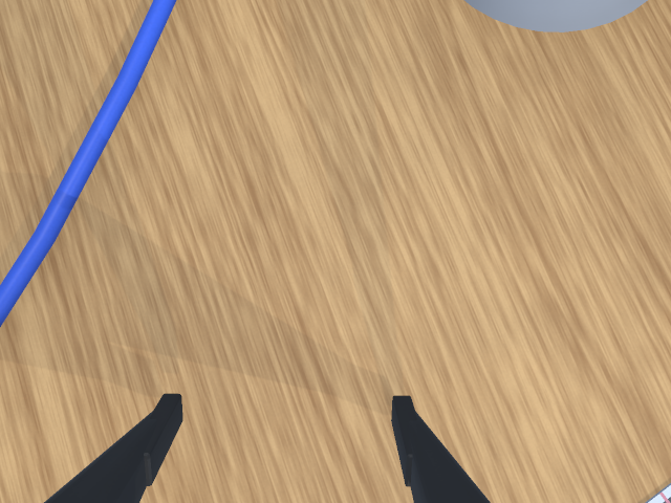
Q1. Depth of pixel (368, 279) from the viewer, in inches? Leave out the unit.
A1. 6.1

Q2. Along the viewing direction, how far away is pixel (147, 314), in inches? Leave out the unit.
A2. 6.2

Q3. How far is pixel (597, 190) from me, looking through this camera, in inches? Leave out the unit.
A3. 6.1

Q4. Check whether the distance from the camera to pixel (59, 328) exceeds 3 inches.
A4. yep

Q5. Estimate how far from the lens pixel (423, 380) is. (Unit: inches) Leave out the unit.
A5. 5.9

Q6. How far back from the lens is pixel (519, 152), in inches? Leave out the unit.
A6. 6.2

Q7. how far away is pixel (275, 137) from the camera in this shot
(Unit: inches) Leave out the unit.
A7. 6.4

